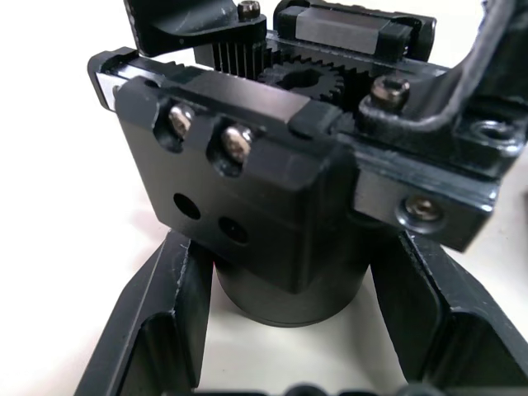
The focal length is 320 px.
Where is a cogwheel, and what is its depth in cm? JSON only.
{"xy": [318, 82], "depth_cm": 6.5}
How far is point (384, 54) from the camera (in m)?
0.065
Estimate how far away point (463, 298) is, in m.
0.059
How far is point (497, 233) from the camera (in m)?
0.108
